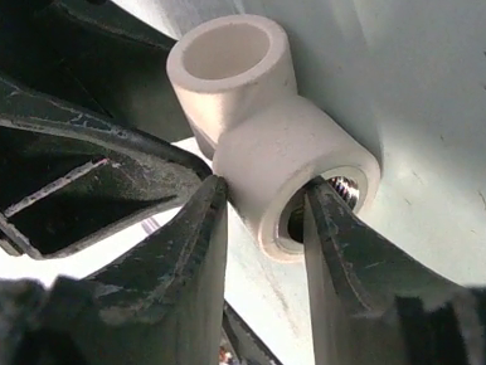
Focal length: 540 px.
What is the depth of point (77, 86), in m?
0.213
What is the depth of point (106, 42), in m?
0.198
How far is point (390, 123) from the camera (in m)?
0.134
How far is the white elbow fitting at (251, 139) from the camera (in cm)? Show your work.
Real span ~ 3.1 cm
Edges: (213, 167), (307, 100)
Span in pixels = sqrt((307 - 213)**2 + (167 - 100)**2) = 115 px
Distance from the camera = focal length * real span / span in pixels = 540 * 3.1 / 115 = 14.6 cm
